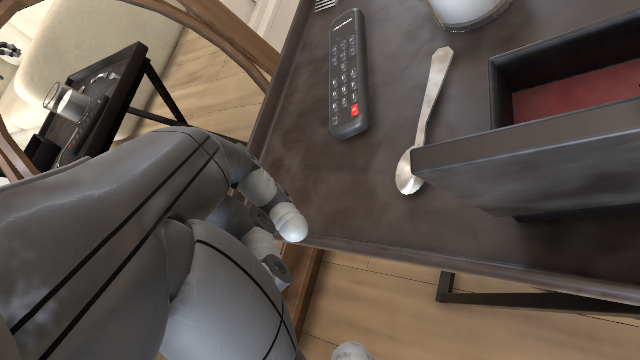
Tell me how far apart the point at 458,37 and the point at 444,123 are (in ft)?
0.302

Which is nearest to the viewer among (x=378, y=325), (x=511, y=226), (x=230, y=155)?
(x=230, y=155)

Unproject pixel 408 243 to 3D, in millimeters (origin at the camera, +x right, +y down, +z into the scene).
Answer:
(71, 51, 328)

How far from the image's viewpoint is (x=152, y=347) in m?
0.065

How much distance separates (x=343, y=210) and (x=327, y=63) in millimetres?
204

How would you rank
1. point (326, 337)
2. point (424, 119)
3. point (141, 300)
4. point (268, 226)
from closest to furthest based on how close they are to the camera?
point (141, 300) < point (268, 226) < point (424, 119) < point (326, 337)

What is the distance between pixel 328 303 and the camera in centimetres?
101.7

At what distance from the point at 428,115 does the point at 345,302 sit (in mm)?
726

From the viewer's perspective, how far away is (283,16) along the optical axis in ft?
4.616

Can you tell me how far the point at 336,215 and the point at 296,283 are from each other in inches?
23.77

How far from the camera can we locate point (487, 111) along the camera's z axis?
0.330 m

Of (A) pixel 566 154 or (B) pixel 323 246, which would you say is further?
(B) pixel 323 246

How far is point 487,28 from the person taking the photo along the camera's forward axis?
363 mm

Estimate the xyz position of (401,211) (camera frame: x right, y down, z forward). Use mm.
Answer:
(69, 27, 344)

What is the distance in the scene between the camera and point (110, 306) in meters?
0.056

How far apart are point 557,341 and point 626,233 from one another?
557 mm

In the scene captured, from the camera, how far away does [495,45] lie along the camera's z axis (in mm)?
351

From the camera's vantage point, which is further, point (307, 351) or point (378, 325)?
point (307, 351)

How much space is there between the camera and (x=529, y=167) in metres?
0.152

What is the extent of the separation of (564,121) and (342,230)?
260 mm

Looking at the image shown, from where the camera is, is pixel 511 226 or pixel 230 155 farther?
pixel 511 226

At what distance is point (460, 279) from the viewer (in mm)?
833

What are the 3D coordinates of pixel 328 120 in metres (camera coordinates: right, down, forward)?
(0.009, -0.066, 0.452)
